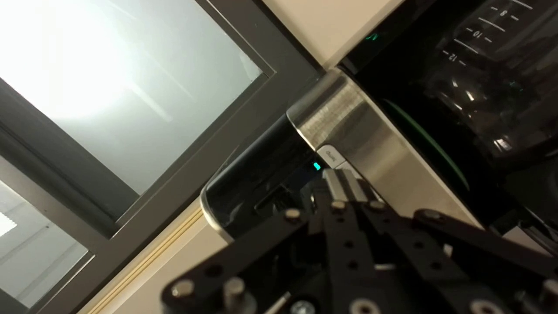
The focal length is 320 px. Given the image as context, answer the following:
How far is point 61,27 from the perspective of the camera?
620mm

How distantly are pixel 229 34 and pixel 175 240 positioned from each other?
0.396 metres

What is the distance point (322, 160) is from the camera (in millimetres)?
205

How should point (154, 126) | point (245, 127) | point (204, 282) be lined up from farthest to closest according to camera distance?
point (154, 126), point (245, 127), point (204, 282)

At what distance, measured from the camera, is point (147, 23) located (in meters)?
0.602

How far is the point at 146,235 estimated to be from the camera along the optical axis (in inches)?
25.83

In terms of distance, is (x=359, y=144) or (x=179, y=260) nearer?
(x=359, y=144)

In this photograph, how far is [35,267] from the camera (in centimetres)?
114.7

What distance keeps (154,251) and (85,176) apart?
0.740ft

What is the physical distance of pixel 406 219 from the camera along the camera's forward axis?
5.02 inches

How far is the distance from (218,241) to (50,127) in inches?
18.15

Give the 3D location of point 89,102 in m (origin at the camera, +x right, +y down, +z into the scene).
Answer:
(-0.395, -0.116, 0.671)

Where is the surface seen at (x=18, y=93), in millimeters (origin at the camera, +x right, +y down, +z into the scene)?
(-550, -137, 681)

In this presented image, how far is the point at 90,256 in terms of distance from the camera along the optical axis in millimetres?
685

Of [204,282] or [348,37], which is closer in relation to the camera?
[204,282]

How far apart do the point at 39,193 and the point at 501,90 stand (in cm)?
74.1

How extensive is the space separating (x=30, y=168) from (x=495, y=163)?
29.15 inches

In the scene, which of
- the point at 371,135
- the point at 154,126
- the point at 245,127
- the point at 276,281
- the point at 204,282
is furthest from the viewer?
the point at 154,126

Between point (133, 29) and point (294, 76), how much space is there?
1.052ft

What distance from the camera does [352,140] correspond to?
0.201 meters

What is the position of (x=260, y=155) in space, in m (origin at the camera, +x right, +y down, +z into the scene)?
(-0.013, -0.002, 0.223)

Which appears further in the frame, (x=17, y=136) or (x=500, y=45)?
(x=17, y=136)

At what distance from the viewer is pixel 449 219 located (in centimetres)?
12.0
